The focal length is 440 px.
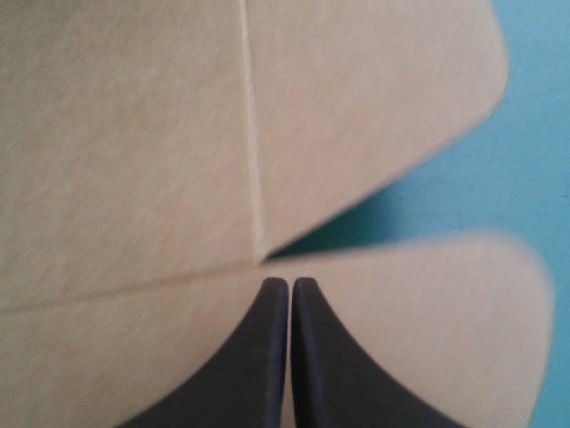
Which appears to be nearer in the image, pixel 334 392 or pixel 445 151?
pixel 334 392

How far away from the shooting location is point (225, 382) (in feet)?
0.233

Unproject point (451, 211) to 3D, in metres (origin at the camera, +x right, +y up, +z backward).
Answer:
(0.086, -0.010, -0.229)

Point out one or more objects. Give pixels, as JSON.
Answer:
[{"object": "box", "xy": [134, 161]}]

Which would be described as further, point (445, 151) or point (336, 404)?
point (445, 151)

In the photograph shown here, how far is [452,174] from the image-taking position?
9.33 inches

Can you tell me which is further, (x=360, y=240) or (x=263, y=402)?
(x=360, y=240)

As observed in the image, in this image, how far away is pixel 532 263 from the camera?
217 millimetres

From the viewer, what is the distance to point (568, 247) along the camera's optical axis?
21.9cm

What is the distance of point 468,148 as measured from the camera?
0.796 ft

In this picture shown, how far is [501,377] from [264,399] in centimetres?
17.2

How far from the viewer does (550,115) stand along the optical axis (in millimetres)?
248

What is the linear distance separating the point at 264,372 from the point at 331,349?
0.015 metres

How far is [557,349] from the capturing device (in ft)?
0.665

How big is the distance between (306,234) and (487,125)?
0.119 meters

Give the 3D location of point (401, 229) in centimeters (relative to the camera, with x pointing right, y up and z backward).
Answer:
(6.0, -1.9, -22.7)

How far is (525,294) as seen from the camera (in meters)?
0.211
